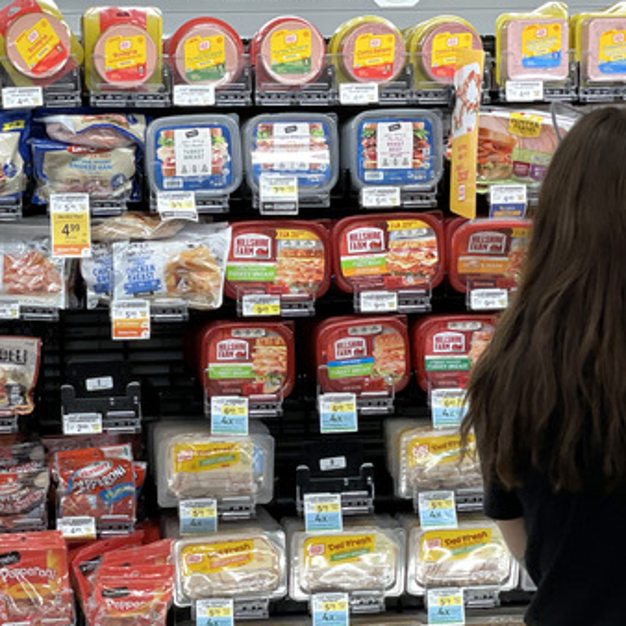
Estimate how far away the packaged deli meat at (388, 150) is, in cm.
325.8
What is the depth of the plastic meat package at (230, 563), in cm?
334.6
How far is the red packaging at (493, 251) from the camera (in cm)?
331.6
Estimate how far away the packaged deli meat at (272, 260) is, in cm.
327.3
